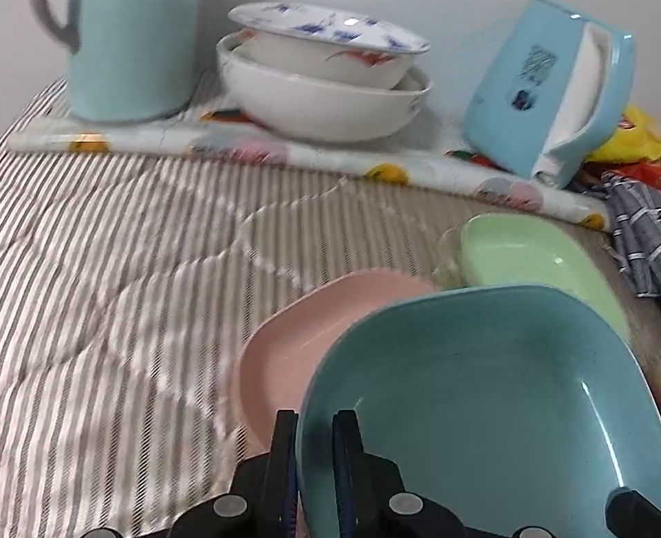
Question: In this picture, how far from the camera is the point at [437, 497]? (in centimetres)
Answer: Close to 12.4 cm.

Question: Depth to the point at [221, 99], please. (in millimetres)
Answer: I'd estimate 399 mm.

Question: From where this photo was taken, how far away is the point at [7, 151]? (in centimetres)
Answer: I'd say 27.8 cm.

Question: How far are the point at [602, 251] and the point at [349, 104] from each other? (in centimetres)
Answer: Roughly 31.2 cm in a straight line.

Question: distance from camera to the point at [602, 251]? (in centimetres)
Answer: The depth is 39.3 cm.

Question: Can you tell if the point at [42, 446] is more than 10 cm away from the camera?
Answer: Yes

